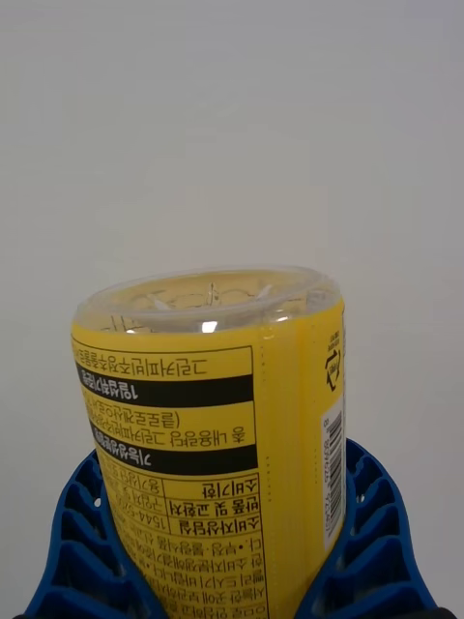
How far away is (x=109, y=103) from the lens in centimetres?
24.1

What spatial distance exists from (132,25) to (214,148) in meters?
0.093

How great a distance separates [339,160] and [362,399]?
0.524 ft

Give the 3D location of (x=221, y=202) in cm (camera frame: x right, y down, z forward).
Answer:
(-0.6, -7.0, 24.8)

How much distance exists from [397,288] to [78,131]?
23.2 centimetres

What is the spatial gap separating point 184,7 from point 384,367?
10.48 inches

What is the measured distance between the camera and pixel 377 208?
0.797 feet

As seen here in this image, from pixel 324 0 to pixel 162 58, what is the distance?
0.348 ft

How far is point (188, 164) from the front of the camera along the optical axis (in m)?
0.244

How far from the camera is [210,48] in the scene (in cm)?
23.6

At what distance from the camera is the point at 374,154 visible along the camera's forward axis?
0.237 meters

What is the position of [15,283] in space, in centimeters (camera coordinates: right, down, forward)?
(-15.1, -1.9, 26.4)

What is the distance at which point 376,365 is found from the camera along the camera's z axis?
0.256 m

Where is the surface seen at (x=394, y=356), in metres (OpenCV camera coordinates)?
(0.111, 0.031, 0.255)

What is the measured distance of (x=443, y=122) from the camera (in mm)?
232

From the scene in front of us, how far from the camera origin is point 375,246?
0.246 m

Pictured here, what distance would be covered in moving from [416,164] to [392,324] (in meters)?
0.103

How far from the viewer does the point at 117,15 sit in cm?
23.8
